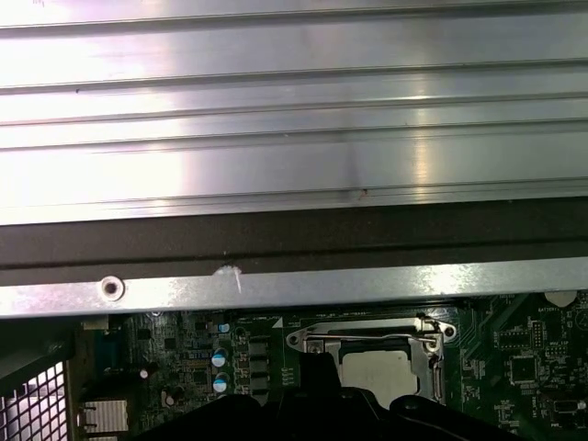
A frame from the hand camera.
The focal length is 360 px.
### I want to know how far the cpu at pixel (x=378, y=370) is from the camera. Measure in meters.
The depth is 0.211 meters.

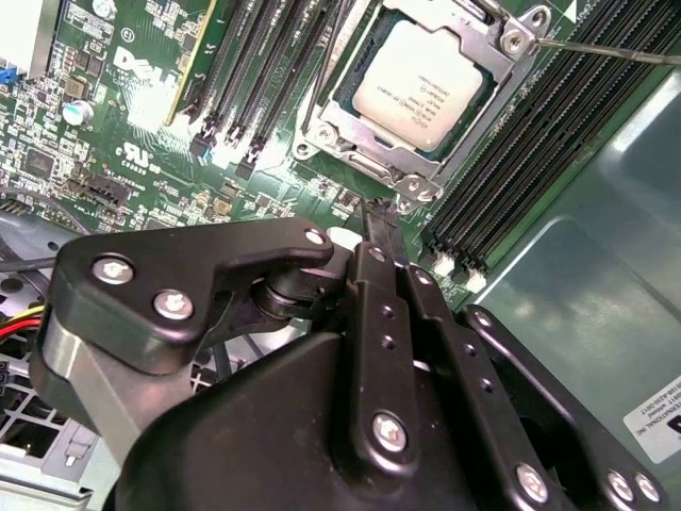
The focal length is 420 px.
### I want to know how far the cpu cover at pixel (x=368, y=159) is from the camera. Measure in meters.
The depth is 0.188 meters.

